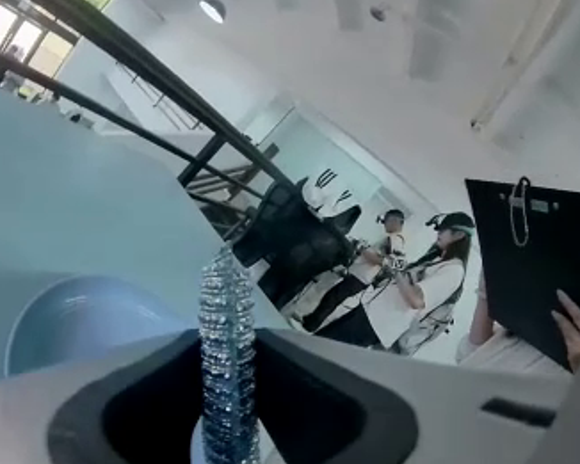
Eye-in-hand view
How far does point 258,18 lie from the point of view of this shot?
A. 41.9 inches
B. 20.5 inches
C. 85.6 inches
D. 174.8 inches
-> D. 174.8 inches
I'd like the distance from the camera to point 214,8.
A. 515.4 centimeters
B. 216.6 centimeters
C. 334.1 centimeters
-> C. 334.1 centimeters
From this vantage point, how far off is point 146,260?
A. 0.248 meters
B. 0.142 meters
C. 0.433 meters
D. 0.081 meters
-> C. 0.433 meters
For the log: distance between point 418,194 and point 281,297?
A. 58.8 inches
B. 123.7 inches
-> B. 123.7 inches
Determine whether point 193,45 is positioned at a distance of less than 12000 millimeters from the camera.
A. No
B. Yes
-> B. Yes
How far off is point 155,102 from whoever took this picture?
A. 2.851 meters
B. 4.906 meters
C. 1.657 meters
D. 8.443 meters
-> B. 4.906 meters
